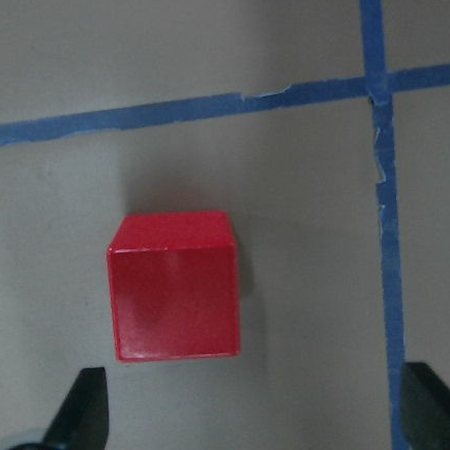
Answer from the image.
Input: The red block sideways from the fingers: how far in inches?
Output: Looks like 1.1 inches left.
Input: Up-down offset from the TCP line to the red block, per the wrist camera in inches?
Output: Roughly 1.3 inches up.
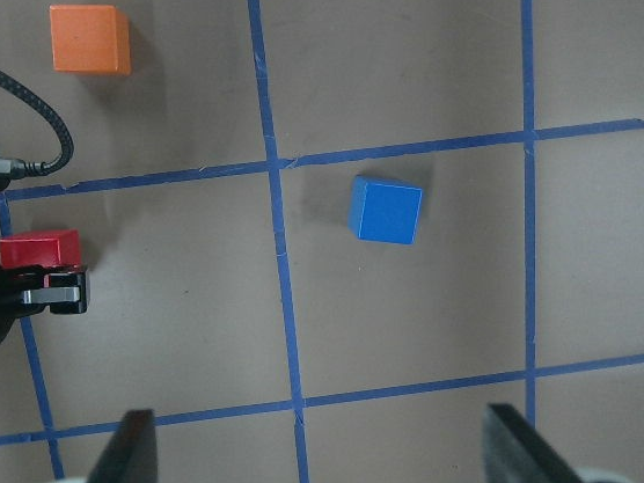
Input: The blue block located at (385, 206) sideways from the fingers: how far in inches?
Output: Looks like 3.1 inches right.
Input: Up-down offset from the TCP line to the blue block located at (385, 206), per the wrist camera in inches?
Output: Roughly 1.6 inches up.
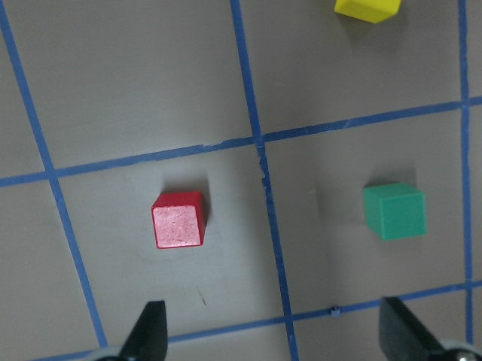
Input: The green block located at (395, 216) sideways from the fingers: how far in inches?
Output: Looks like 6.0 inches right.
